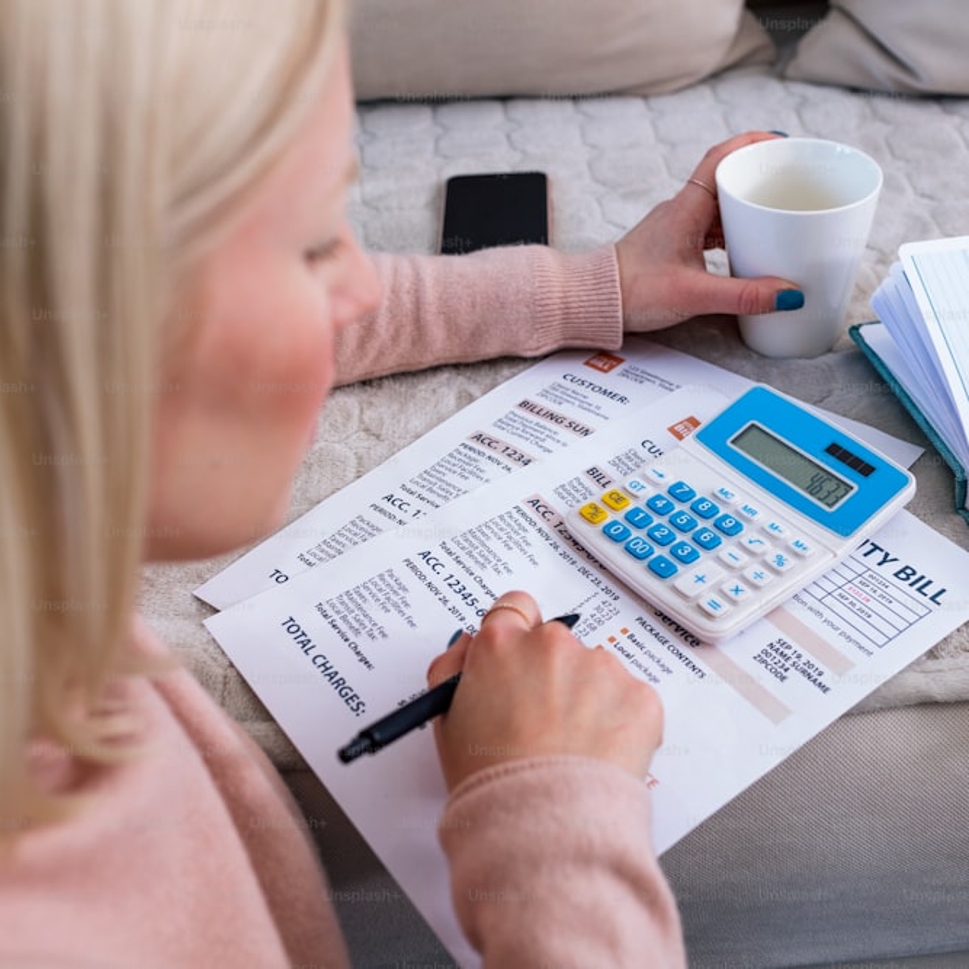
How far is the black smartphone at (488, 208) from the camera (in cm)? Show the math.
Edge pixels: (442, 214), (549, 214)
Actual size parallel to the image plane ≈ 8.3 cm
Size in pixels = 549 − 442 = 107 px
Focal length ≈ 1140 px
Depth = focal length × actual size ÷ size in pixels = 1140 × 8.3 ÷ 107 = 88.4 cm
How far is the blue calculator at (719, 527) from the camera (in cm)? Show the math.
Edge pixels: (632, 592), (852, 434)
Actual size parallel to the image plane ≈ 14.4 cm
Size in pixels = √((852 − 632)² + (592 − 434)²) = 271 px
Depth = focal length × actual size ÷ size in pixels = 1140 × 14.4 ÷ 271 = 60.6 cm
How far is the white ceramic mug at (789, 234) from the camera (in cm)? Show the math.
Edge pixels: (798, 137), (798, 358)
Actual size parallel to the image plane ≈ 13.9 cm
Size in pixels = 358 − 137 = 221 px
Depth = focal length × actual size ÷ size in pixels = 1140 × 13.9 ÷ 221 = 71.7 cm
